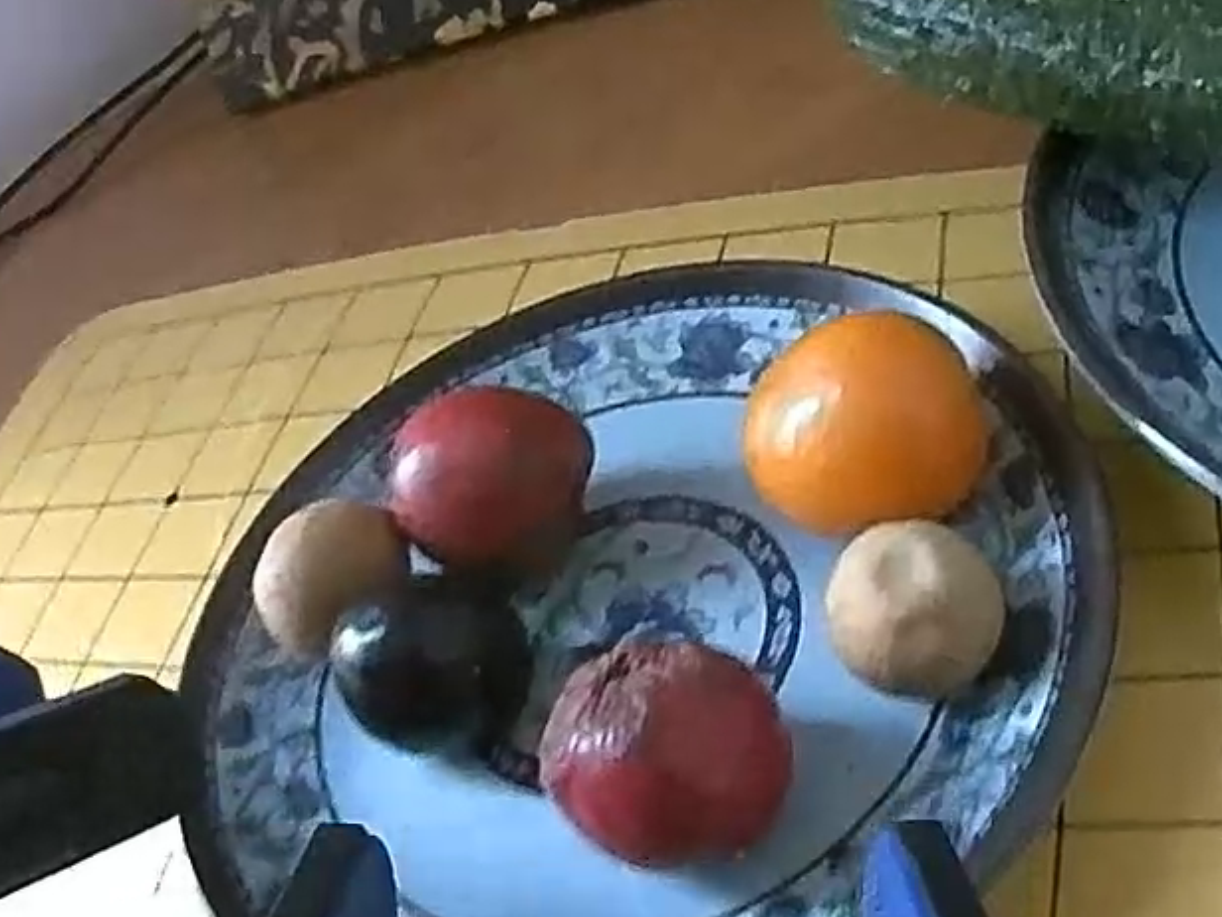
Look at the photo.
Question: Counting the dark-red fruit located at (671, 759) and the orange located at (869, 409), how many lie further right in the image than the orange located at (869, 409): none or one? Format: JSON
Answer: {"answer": "none"}

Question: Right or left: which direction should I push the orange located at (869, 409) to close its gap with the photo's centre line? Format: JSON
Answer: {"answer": "left"}

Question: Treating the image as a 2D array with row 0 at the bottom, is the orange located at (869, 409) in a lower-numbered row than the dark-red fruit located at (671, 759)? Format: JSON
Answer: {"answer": "no"}

